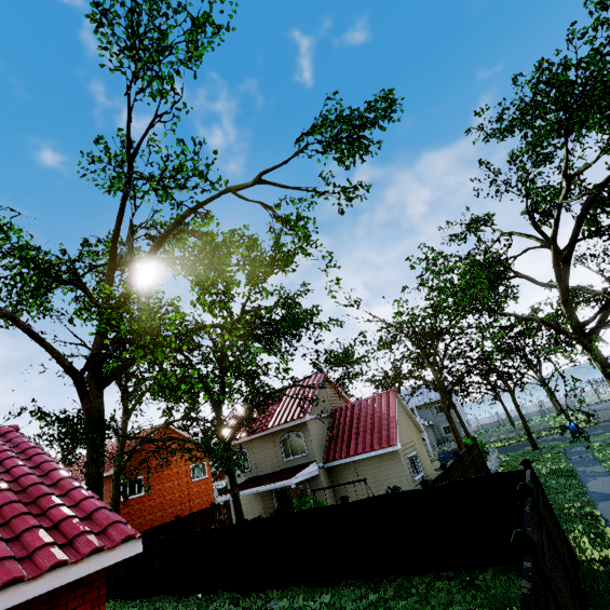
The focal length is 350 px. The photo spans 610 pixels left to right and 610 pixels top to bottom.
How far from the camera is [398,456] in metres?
21.2

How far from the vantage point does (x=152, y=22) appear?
12763 mm

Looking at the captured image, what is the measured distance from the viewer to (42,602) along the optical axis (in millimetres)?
5256

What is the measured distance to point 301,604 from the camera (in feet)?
37.7

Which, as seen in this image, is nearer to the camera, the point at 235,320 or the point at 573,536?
the point at 573,536

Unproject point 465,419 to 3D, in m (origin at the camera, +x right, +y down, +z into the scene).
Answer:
(26.16, 18.64, 58.11)

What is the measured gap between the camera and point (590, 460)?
2035 cm

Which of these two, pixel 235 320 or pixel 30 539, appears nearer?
pixel 30 539

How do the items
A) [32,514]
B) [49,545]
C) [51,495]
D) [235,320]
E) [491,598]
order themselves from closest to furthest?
[49,545], [32,514], [51,495], [491,598], [235,320]

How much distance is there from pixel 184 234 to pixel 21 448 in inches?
724

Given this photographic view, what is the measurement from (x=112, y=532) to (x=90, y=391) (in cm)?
1227

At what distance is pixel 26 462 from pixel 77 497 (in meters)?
2.16

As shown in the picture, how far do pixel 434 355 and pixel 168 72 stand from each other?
23.8 metres

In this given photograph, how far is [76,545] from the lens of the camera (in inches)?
218

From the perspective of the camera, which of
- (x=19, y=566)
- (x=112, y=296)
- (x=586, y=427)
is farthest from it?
(x=586, y=427)

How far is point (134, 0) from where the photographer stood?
12032mm

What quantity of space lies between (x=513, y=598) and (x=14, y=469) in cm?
1155

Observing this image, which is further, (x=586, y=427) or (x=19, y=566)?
(x=586, y=427)

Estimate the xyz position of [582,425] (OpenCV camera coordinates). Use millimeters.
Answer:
(26657, 11610, 34676)

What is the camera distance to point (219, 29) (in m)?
13.8

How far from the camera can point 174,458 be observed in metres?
32.1

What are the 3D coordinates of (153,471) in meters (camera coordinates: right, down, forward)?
(-13.16, 14.38, 30.00)

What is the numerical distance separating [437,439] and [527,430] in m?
26.2
